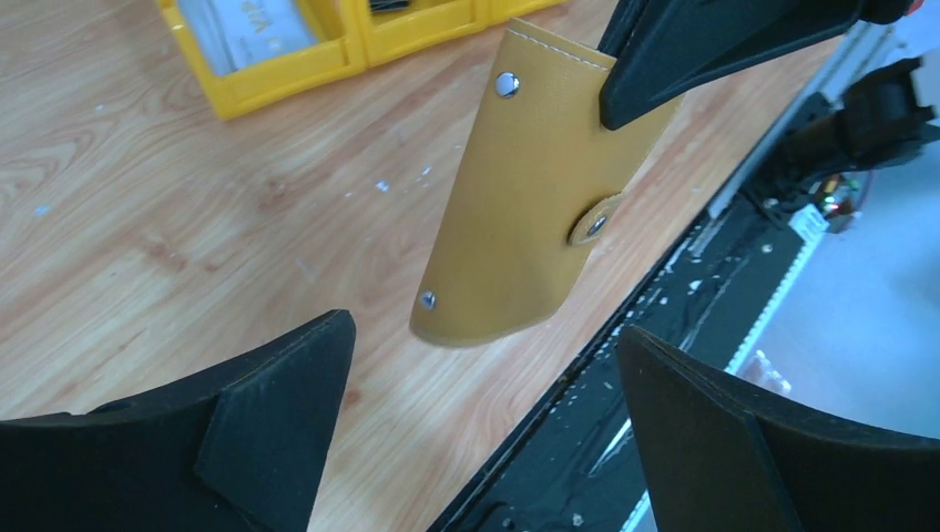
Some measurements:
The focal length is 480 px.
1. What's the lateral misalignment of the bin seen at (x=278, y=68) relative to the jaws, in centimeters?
left: 14.9
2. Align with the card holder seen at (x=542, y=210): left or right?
right
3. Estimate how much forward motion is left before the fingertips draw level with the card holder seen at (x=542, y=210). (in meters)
0.025
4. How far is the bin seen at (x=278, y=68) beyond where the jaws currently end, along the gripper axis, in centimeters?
24.9
